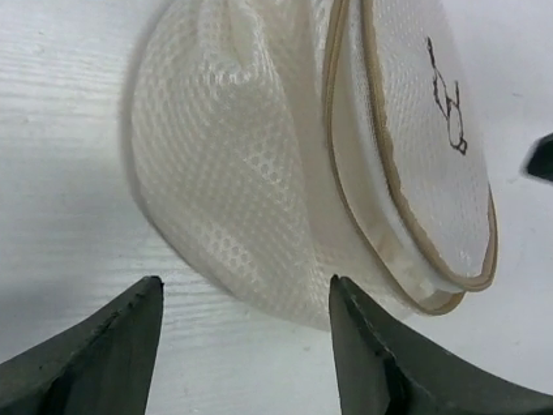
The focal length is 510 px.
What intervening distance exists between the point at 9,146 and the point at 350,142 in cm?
12.0

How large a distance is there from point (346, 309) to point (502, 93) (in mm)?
268

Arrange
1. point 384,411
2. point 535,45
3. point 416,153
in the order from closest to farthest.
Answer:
point 384,411 → point 416,153 → point 535,45

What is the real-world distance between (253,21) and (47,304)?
12.8cm

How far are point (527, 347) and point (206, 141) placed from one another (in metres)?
0.31

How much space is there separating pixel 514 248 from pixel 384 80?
0.754 feet

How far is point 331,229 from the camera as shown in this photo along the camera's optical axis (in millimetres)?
194

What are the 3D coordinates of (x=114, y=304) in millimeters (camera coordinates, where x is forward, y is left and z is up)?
(121, 38, -23)

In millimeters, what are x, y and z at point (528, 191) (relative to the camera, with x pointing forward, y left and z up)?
(358, -179, 12)

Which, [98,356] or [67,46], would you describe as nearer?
[98,356]

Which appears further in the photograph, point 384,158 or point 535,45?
point 535,45

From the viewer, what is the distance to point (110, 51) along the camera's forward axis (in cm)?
19.6

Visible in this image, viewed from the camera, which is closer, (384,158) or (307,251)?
(384,158)

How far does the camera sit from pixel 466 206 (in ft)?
0.77

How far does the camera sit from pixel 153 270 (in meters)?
0.21

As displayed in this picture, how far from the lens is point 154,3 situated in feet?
0.67

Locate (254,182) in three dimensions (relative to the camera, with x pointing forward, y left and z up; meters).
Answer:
(0.188, 0.008, 0.009)

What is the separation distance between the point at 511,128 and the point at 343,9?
0.22 meters

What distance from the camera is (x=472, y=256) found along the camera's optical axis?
0.740ft

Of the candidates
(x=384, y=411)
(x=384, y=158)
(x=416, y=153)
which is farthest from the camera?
(x=416, y=153)

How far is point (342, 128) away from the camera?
0.18m

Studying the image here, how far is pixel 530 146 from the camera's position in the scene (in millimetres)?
355

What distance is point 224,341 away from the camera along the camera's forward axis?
0.764ft
